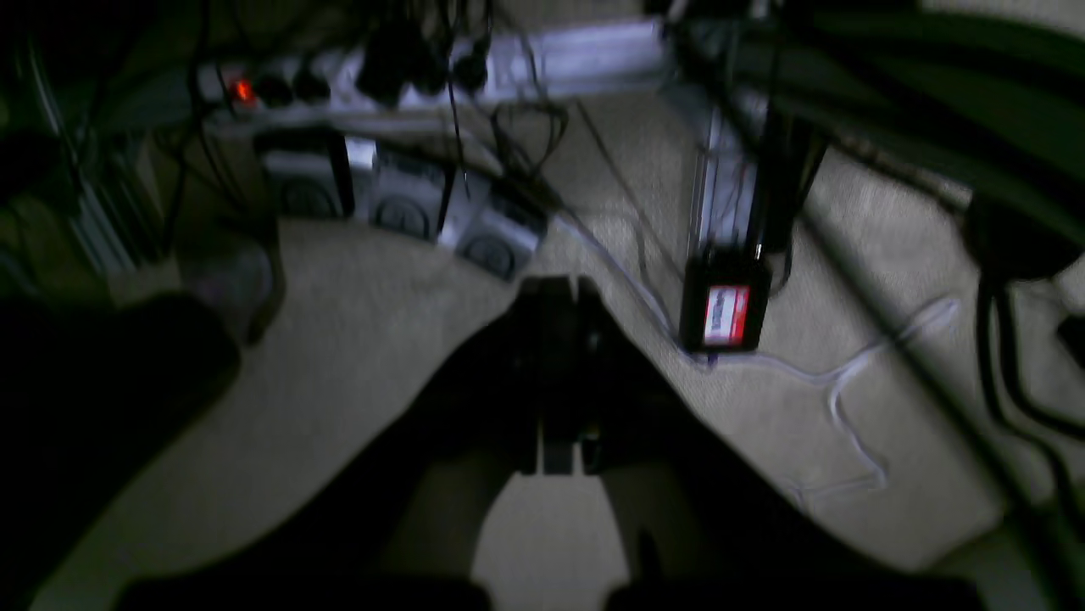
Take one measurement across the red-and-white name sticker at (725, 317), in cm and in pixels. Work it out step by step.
True span ~ 8.3 cm
Edge pixels: (723, 345), (729, 286)
Span in pixels = sqrt((729 - 723)**2 + (345 - 286)**2) = 59 px
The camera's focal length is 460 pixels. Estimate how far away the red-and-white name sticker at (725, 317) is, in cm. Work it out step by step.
Distance = focal length * true span / span in pixels = 460 * 8.3 / 59 = 64.7 cm
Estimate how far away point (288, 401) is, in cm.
83.3
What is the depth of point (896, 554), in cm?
108.4
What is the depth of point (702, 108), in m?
0.512
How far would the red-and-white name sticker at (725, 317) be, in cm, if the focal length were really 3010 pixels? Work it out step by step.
Distance = focal length * true span / span in pixels = 3010 * 8.3 / 59 = 423.4 cm
